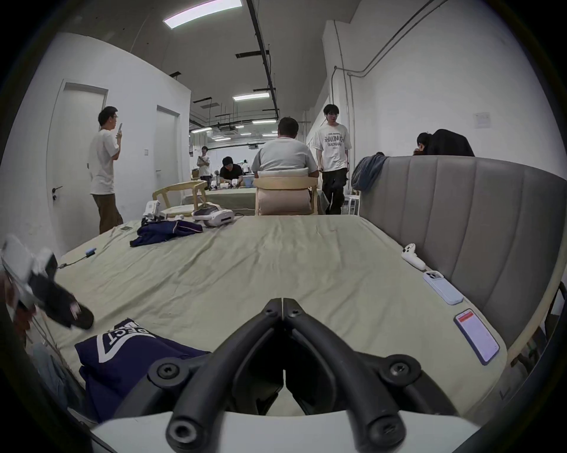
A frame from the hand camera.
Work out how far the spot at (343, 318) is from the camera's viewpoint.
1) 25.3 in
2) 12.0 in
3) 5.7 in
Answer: 2
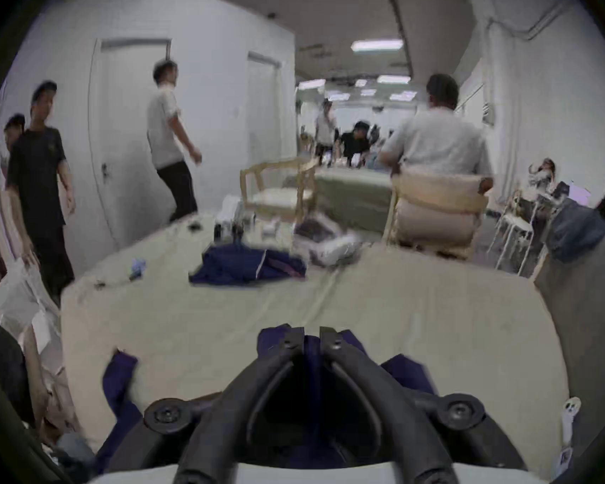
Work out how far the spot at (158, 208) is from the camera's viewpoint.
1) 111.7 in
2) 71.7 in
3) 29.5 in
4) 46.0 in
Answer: 2
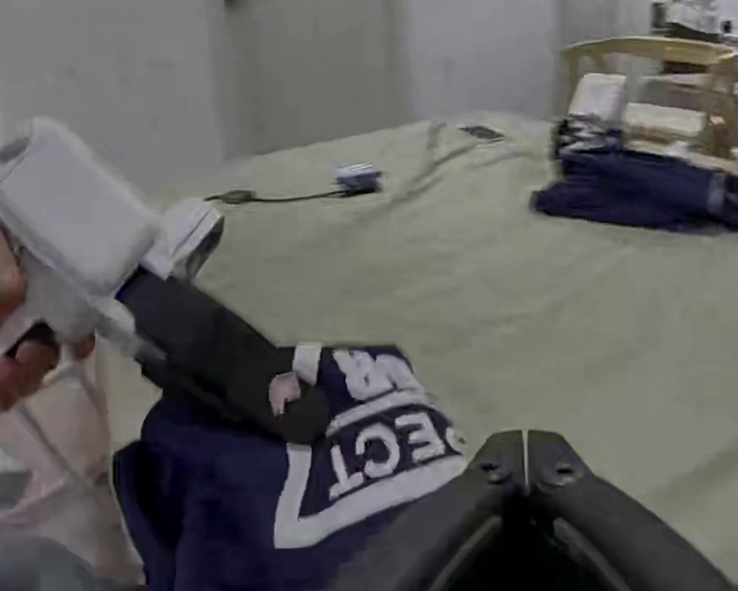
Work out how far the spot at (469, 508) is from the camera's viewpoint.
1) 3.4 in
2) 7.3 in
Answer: 1
